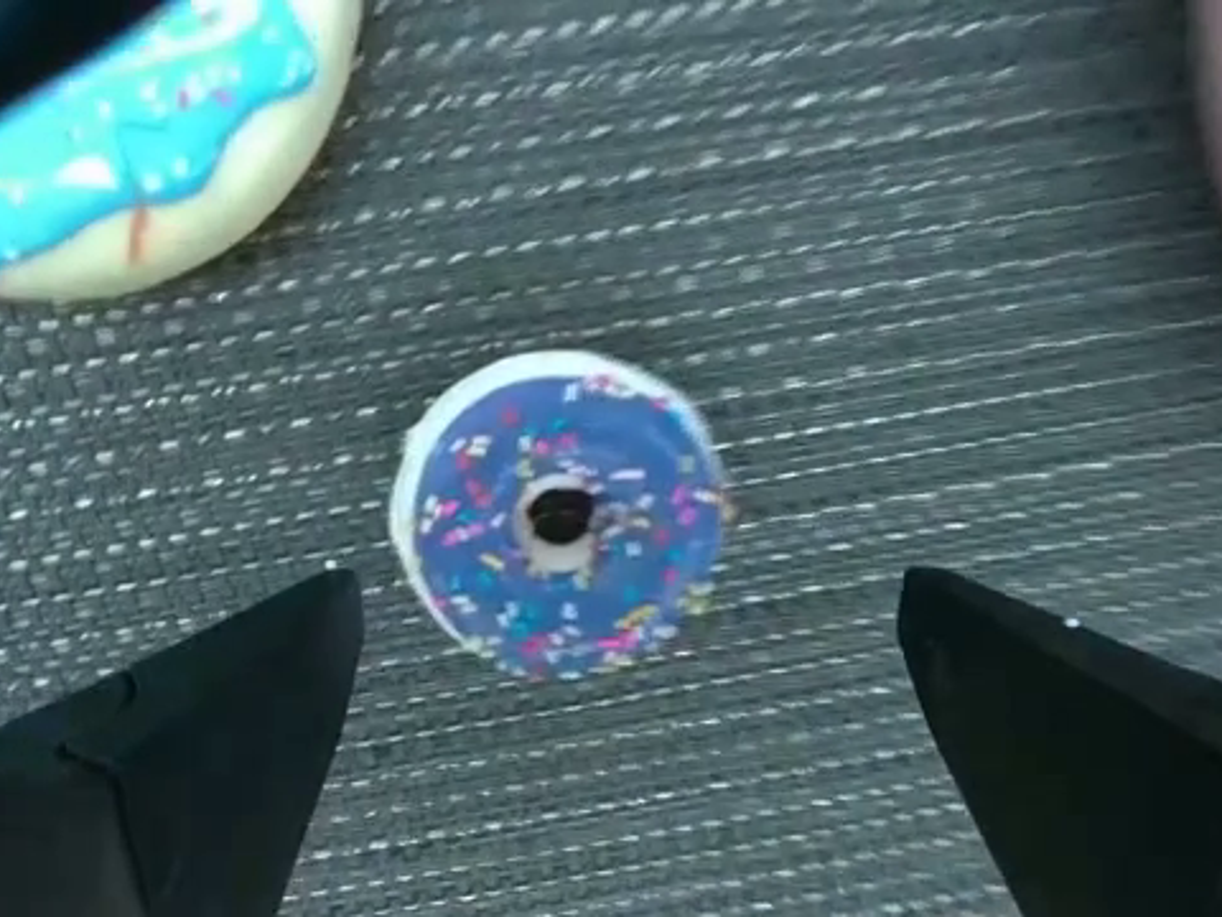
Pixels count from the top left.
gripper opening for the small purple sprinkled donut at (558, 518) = 1.9 inches
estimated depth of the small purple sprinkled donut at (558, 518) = 4.7 inches
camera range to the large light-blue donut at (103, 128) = 3.6 inches
